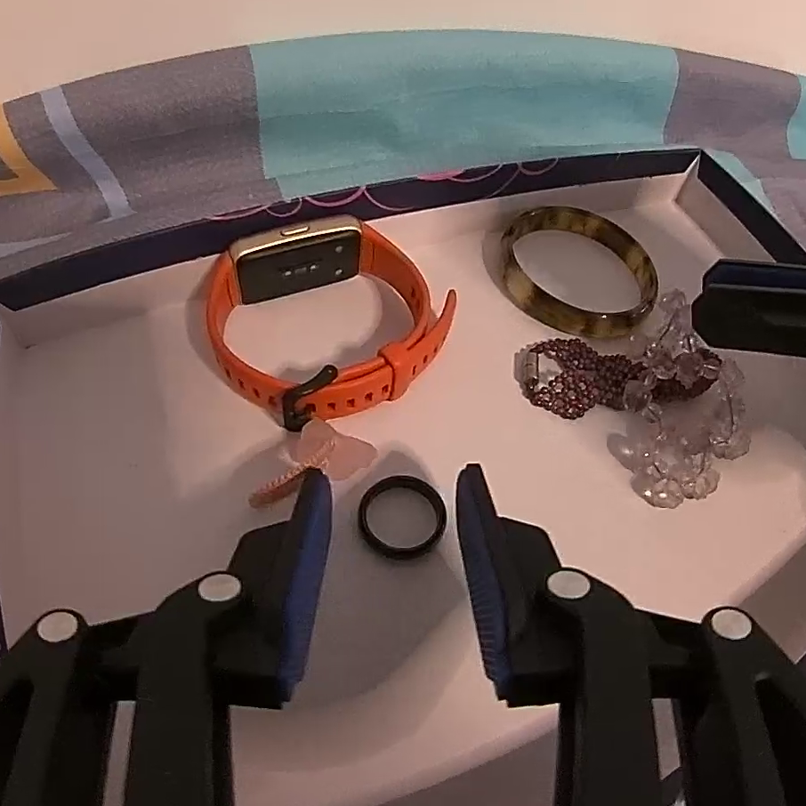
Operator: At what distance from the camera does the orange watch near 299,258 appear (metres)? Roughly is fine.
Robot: Its depth is about 0.17 metres.
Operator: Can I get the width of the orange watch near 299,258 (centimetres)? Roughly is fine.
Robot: Approximately 7 centimetres.
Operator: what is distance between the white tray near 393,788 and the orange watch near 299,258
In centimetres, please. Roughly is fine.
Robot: Best guess: 15 centimetres.
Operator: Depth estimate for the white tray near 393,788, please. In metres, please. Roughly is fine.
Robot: It's about 0.09 metres away.
